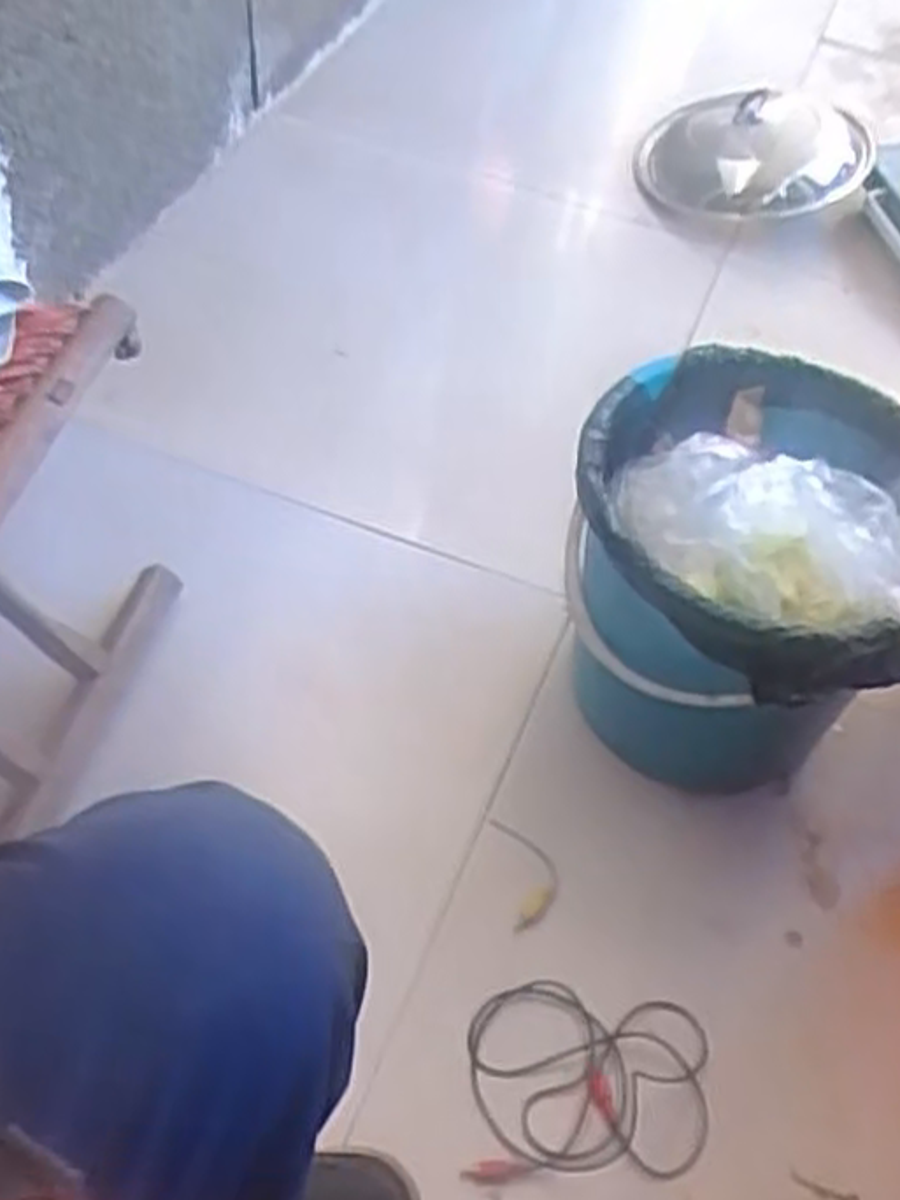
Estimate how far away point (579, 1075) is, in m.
0.824
